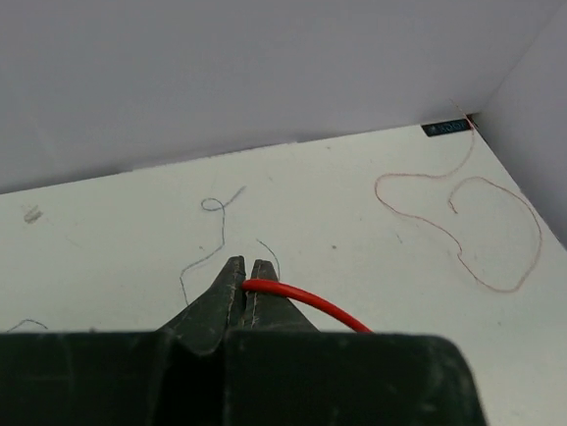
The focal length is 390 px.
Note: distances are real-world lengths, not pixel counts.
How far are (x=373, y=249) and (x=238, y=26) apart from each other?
0.379 meters

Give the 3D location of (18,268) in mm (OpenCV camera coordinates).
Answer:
(-380, 79, 528)

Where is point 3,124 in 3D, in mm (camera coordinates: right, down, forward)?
(-375, -119, 498)

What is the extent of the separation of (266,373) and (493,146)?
0.914 metres

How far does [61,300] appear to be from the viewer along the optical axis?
512 mm

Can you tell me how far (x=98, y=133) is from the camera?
22.27 inches

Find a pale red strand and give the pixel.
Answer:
(459, 254)

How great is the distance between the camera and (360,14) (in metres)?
0.539

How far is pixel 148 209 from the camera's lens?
0.606 metres

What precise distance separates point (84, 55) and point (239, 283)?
0.465 meters

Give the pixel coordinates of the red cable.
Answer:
(313, 302)

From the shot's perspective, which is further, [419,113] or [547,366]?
[419,113]

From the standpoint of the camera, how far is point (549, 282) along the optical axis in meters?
0.628

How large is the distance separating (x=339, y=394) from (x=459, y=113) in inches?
35.15

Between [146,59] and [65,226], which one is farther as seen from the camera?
[65,226]

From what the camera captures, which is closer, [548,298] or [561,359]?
[561,359]

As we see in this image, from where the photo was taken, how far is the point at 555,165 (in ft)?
2.309

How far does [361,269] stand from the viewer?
59.8cm

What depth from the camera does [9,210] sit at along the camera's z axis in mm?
574
